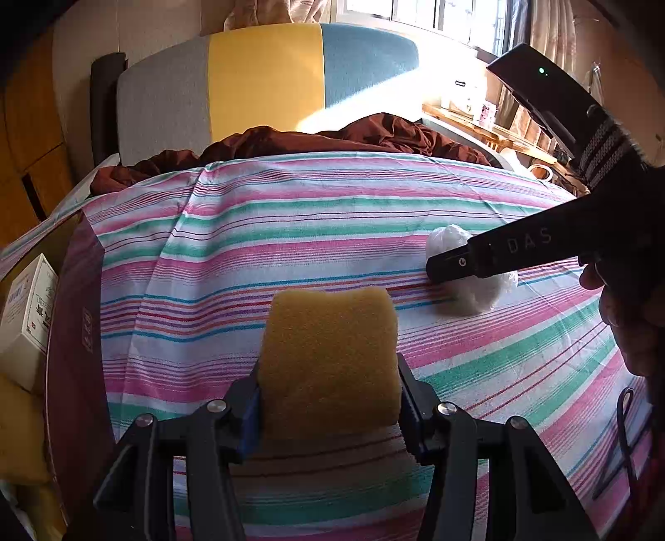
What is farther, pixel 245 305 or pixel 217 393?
pixel 245 305

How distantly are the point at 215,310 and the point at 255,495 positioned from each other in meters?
0.108

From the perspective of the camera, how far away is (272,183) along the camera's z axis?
25.6cm

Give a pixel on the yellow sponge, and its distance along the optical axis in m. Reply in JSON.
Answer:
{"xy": [328, 358], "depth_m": 0.092}

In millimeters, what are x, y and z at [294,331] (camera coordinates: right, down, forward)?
(-14, 16, 98)

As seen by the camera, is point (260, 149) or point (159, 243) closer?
point (159, 243)

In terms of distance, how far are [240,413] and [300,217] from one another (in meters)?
0.176

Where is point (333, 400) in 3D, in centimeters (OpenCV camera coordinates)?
(0.1, 3.9, 8.5)

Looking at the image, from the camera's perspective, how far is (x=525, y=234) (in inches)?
2.91

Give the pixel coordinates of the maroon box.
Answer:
(75, 354)

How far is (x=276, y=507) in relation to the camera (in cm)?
7.6

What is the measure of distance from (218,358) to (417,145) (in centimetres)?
62.1

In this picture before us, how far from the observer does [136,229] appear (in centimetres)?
20.2

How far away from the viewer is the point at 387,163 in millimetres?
318

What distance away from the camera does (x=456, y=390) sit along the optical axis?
11.7 cm

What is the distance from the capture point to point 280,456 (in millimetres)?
93

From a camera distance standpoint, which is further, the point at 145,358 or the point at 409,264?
the point at 409,264

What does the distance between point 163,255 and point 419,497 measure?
0.761 feet

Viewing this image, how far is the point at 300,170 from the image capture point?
28.4cm
